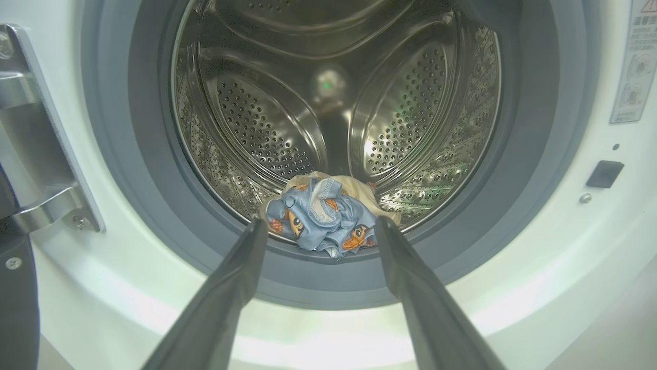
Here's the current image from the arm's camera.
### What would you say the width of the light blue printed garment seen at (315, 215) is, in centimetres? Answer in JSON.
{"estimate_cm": 11.0}

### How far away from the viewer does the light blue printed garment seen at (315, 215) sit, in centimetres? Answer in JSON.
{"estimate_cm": 28.9}

